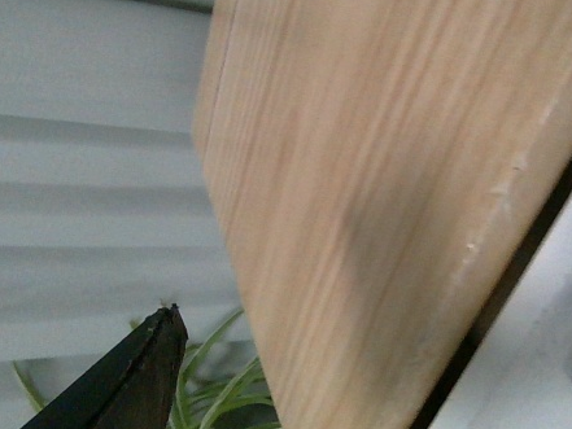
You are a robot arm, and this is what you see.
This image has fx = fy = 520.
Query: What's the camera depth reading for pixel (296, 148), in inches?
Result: 7.3 inches
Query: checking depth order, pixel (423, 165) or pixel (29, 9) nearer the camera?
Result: pixel (423, 165)
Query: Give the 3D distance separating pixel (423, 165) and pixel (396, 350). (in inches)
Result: 1.7 inches
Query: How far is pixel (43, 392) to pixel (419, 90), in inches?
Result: 21.3 inches
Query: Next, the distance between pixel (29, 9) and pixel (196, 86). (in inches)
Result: 4.6 inches
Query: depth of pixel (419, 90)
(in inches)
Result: 4.6 inches
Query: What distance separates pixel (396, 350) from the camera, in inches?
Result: 4.8 inches
